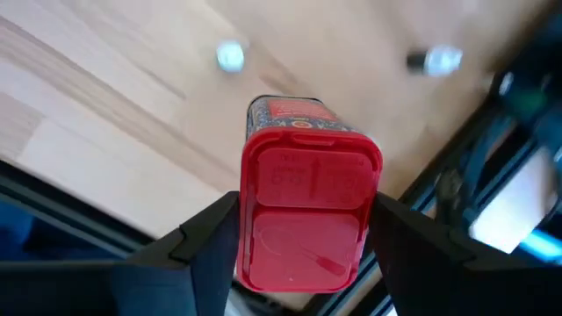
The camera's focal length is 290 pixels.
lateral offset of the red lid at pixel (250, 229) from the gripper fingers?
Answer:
2.1 cm to the left.
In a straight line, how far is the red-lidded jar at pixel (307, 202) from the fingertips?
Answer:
Approximately 1.2 cm.
